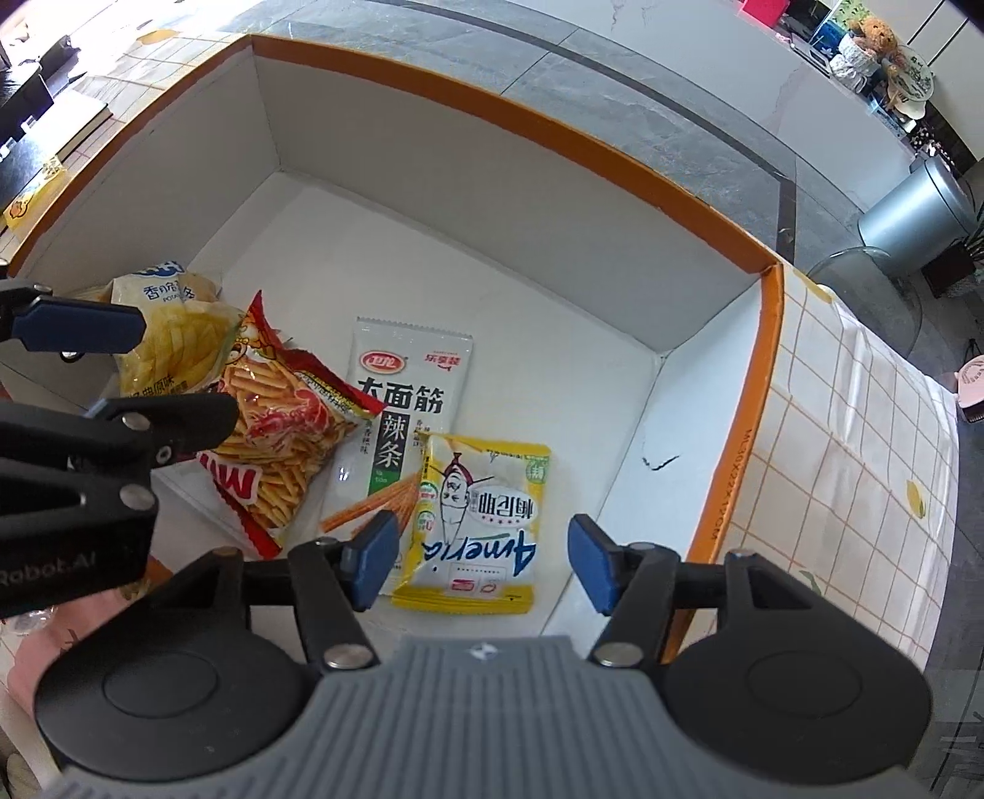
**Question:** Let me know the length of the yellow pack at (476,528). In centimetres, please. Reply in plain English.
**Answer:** The span of the yellow pack at (476,528) along its longest direction is 8.0 cm.

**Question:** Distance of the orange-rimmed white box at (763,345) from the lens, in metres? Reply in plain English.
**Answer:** From the lens, the orange-rimmed white box at (763,345) is about 0.144 m away.

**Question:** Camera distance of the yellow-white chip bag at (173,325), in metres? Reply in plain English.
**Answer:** From the viewpoint of this photo, the yellow-white chip bag at (173,325) is 0.159 m away.

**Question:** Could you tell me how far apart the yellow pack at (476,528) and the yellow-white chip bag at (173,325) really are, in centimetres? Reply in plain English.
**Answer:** Measured point to point, the yellow pack at (476,528) and the yellow-white chip bag at (173,325) are 15.9 cm apart.

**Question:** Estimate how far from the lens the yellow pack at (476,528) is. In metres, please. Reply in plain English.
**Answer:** The yellow pack at (476,528) appears at a camera distance of 0.196 m.

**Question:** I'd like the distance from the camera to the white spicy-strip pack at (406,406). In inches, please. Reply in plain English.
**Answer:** Relative to the camera, the white spicy-strip pack at (406,406) sits at a depth of 8.5 in.

